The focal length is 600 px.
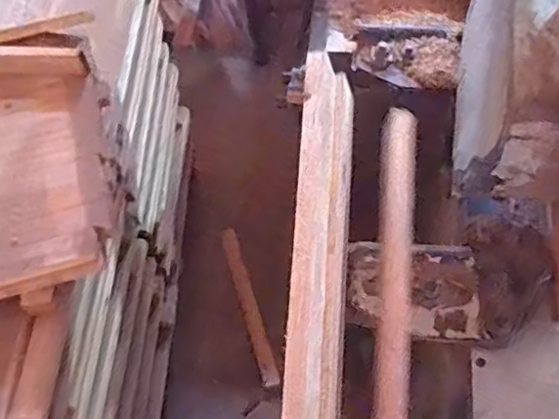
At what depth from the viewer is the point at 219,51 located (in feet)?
7.152

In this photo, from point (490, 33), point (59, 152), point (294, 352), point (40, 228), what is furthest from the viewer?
point (59, 152)

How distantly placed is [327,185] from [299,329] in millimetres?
140

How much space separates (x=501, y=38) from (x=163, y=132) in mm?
930

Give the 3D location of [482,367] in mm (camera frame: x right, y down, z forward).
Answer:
(224, 175, 632)

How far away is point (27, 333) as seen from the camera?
815mm

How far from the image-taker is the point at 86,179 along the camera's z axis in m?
0.876

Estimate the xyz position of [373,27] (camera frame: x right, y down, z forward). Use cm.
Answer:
(14.4, -26.7, 94.8)

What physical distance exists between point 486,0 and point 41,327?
722 mm

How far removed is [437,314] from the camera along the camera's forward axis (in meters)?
0.661

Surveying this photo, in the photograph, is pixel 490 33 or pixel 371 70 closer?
pixel 490 33

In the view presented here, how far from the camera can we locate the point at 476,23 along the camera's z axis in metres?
0.800

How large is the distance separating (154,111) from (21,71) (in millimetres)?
399

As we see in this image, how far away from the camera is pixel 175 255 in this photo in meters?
1.467

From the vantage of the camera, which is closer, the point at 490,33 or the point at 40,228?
the point at 490,33

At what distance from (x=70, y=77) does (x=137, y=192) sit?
11.12 inches

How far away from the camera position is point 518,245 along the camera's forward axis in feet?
2.332

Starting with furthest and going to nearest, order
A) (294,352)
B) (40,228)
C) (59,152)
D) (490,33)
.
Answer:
(59,152)
(40,228)
(490,33)
(294,352)

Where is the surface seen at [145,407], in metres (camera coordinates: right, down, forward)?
(-0.277, 0.413, 1.202)

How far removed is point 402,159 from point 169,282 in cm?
97.9

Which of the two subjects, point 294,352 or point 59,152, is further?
point 59,152

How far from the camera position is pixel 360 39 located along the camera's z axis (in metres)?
0.951

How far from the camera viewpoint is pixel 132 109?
1228 millimetres
